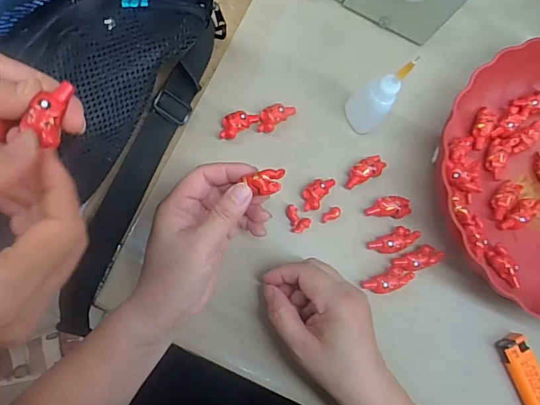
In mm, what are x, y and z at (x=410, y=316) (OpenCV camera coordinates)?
(118, 98, 370)

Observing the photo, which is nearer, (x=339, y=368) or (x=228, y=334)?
(x=339, y=368)

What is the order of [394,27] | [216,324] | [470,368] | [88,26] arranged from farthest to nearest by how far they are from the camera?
[394,27]
[470,368]
[216,324]
[88,26]

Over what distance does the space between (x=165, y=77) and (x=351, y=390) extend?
274mm

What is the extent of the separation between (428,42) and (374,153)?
0.124 metres

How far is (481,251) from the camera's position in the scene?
1.266ft

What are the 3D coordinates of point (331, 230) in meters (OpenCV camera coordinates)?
(0.051, 0.026, 0.374)

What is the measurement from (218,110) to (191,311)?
17.4cm

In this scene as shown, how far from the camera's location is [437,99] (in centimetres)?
43.0

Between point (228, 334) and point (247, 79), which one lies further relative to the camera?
point (247, 79)

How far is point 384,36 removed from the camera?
42.9cm

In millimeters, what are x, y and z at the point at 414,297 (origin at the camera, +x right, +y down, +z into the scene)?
(120, 82, 369)

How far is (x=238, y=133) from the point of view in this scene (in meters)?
0.373

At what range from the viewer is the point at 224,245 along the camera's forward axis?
342 millimetres

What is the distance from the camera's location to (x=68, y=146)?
0.920 feet

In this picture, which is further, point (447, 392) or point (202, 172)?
point (447, 392)

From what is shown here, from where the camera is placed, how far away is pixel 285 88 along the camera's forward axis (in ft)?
1.302

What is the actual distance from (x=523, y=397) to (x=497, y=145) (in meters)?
0.221

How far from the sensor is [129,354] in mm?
289

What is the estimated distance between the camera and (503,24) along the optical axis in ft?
1.526

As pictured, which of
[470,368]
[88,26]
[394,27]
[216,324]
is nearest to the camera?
[88,26]

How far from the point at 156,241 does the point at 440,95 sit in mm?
303

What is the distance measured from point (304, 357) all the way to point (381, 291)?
9.8cm
